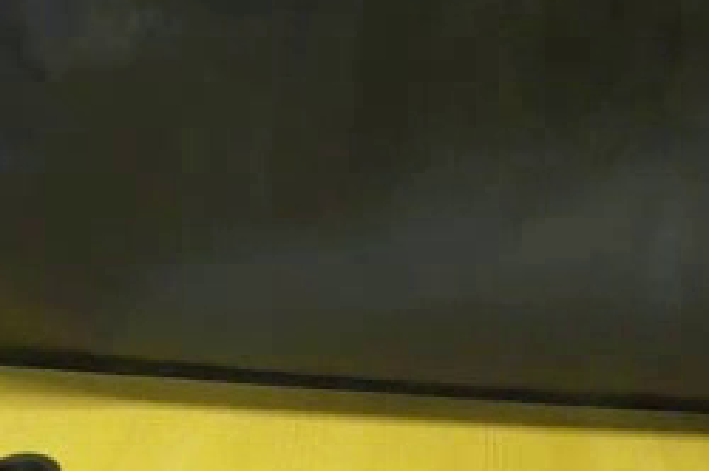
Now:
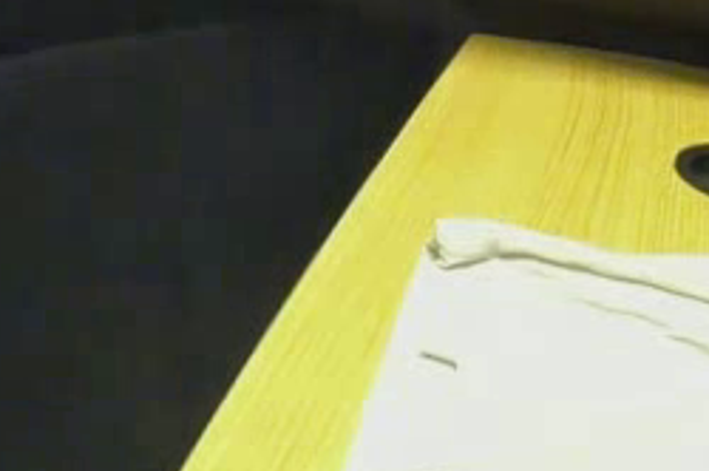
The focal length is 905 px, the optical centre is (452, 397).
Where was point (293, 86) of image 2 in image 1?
out of view
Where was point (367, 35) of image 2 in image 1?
out of view
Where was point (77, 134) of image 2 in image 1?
out of view
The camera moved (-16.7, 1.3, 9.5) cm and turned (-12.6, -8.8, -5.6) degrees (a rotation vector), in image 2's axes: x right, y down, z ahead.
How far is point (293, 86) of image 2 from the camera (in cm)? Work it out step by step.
Same point in image 1: out of view, so can't triangulate
Depth by eye ≈ 24.6 cm
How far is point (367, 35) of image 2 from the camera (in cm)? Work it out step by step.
Same point in image 1: out of view, so can't triangulate
Depth by eye ≈ 24.0 cm
